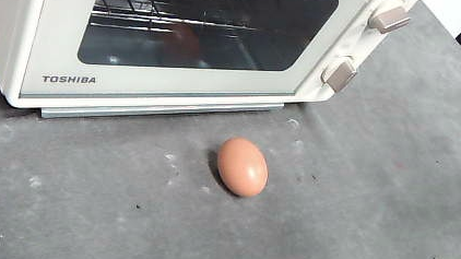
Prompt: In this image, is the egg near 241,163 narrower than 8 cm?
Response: Yes.

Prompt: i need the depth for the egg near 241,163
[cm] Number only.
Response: 45.2

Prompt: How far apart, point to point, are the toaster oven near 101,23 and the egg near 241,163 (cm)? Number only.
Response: 17.3

